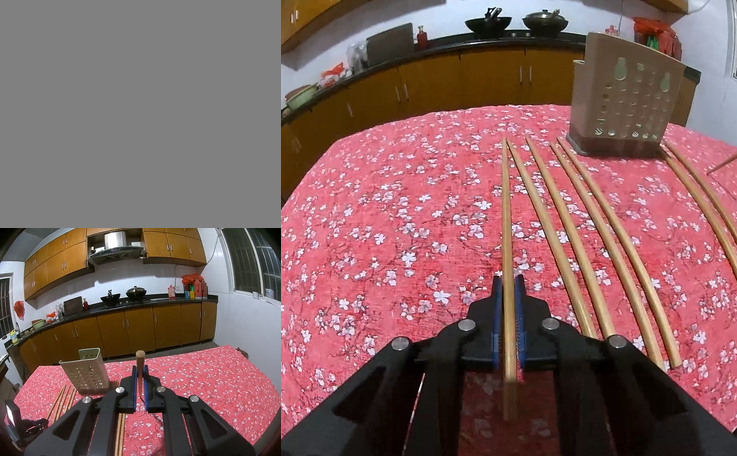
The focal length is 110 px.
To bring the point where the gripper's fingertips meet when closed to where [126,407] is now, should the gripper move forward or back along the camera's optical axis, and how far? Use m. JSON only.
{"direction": "back", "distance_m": 0.064}

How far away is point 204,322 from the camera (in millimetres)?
1559

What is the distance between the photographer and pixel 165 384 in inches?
13.25

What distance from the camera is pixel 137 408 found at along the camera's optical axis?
0.866ft

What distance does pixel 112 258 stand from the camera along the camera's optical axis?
133.9cm

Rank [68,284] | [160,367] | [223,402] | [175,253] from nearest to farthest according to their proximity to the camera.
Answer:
[223,402] → [160,367] → [175,253] → [68,284]

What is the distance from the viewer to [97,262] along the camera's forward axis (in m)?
1.34

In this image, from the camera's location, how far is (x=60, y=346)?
1.43m

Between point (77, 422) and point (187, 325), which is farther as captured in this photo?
point (187, 325)

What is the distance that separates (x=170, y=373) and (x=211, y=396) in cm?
18.2

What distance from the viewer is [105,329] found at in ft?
4.67

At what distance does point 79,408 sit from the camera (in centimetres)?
5.4

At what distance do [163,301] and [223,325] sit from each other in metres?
1.12

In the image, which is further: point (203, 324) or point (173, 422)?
point (203, 324)

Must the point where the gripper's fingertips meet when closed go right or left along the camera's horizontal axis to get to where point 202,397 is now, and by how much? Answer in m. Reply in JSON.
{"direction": "right", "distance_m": 0.189}

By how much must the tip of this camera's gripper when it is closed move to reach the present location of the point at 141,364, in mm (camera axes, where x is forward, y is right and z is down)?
(-26, 0, -15)

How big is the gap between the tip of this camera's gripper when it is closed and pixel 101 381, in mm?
227

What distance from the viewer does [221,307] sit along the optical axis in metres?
1.36

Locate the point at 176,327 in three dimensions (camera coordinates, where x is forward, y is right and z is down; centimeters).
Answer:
(154.6, 55.4, -22.7)

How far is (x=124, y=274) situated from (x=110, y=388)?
1.90m

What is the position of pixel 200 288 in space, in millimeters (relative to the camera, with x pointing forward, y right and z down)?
(1492, 1047, -936)

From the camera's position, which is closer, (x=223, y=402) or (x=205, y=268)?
(x=223, y=402)

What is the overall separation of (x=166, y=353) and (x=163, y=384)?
1328 mm

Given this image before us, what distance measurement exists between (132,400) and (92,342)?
1562mm

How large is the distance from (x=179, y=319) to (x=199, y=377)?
1.30m

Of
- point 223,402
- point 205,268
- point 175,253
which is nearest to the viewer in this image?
point 223,402

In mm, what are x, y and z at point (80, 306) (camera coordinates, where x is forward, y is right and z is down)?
(1709, -1110, -659)
